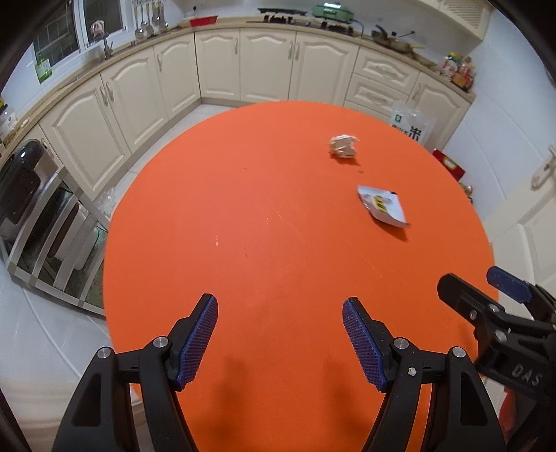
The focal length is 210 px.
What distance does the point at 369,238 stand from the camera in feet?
0.849

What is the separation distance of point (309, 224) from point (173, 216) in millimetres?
172

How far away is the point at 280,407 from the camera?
0.167m

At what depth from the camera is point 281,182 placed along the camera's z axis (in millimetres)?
290

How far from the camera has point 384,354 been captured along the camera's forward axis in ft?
0.244

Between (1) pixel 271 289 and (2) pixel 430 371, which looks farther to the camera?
(1) pixel 271 289

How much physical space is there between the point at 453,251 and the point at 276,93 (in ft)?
5.262

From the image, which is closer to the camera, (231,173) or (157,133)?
(231,173)

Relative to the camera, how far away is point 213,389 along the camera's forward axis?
171 mm

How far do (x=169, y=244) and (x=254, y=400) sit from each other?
0.195 meters

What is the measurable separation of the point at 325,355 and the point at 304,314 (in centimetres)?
4.7

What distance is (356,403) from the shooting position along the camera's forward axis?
0.170 meters

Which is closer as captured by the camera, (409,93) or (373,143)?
(373,143)

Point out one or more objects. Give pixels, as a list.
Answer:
- stove (284, 12)
- green pot (331, 8)
- metal rack (45, 223)

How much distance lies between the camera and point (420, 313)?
0.709 ft

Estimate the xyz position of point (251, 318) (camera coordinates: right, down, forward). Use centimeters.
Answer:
(-2.7, 7.4, 20.7)

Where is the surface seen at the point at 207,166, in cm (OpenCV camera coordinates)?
(-10.6, -11.3, 29.8)

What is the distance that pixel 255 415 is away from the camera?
0.530 feet
